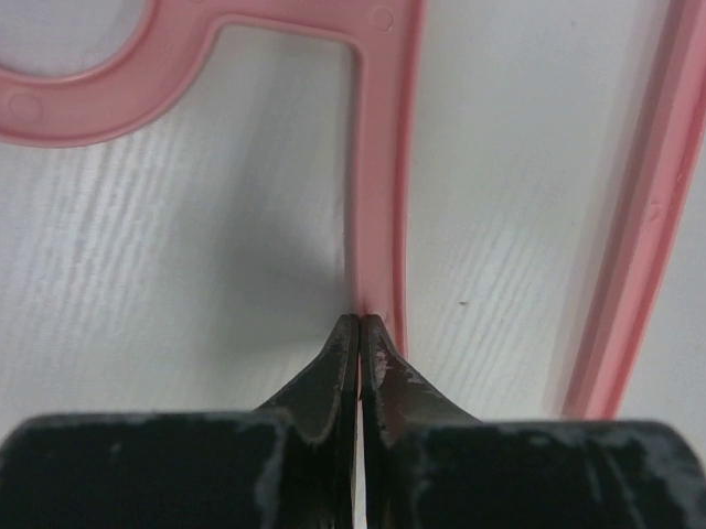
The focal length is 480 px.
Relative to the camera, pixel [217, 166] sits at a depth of 4.9in.
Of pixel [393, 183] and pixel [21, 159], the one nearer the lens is pixel [21, 159].
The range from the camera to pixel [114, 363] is 5.2in.
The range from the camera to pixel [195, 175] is 4.9in.
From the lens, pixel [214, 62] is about 4.6in away.
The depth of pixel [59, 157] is 4.5in.
